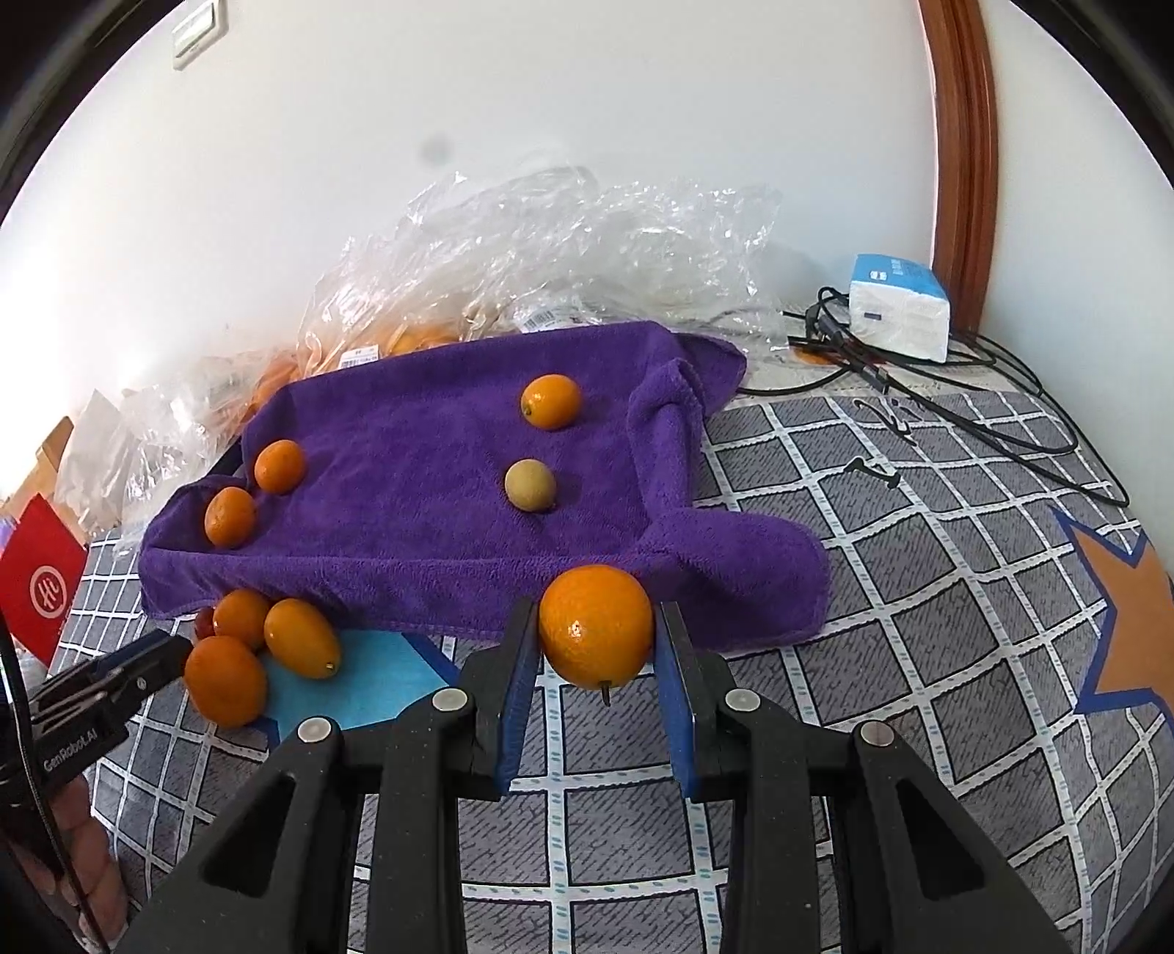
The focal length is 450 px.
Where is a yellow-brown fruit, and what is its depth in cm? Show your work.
Pixel: (530, 485)
Endpoints: (503, 486), (557, 486)
Span in the image = 557 − 503 = 54 px
Real span ≈ 2.5 cm
Distance = focal length × real span ÷ span in the image = 450 × 2.5 ÷ 54 = 20.8 cm
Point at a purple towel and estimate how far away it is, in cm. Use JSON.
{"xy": [412, 478], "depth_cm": 24.8}
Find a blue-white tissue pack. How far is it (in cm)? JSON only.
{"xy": [899, 309], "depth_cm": 27.6}
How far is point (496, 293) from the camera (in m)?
0.348
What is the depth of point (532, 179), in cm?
33.6
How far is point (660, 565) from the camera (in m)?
0.140
